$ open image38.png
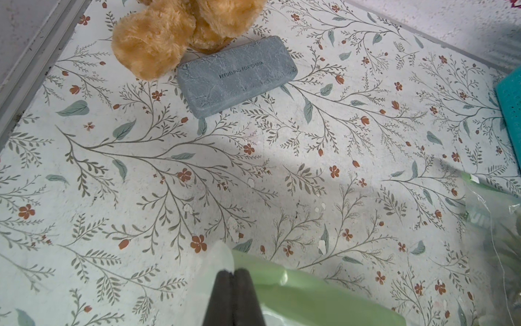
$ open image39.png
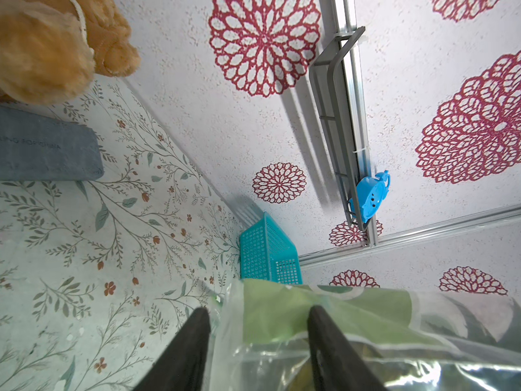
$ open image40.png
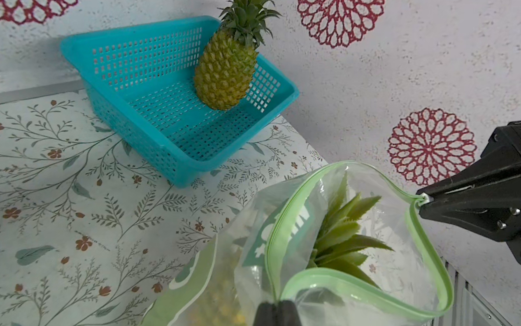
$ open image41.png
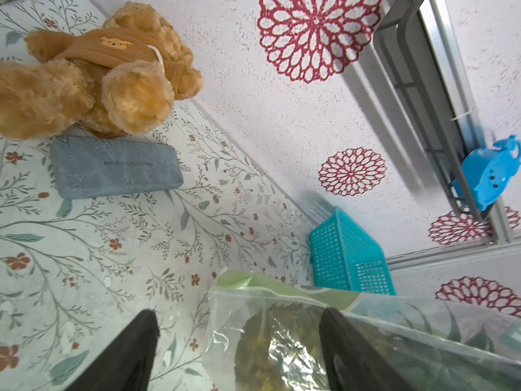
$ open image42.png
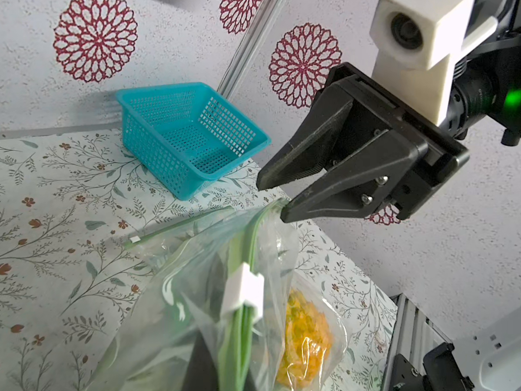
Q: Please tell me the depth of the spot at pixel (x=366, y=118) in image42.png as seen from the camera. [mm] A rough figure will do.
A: 187 mm.
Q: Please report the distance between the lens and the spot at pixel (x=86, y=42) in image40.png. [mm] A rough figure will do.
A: It's 418 mm away.
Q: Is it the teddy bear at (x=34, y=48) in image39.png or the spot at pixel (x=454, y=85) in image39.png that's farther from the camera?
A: The spot at pixel (x=454, y=85) in image39.png sits farther back.
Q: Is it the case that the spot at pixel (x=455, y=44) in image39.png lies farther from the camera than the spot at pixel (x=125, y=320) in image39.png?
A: yep
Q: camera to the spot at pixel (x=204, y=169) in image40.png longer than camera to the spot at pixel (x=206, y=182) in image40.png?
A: nope
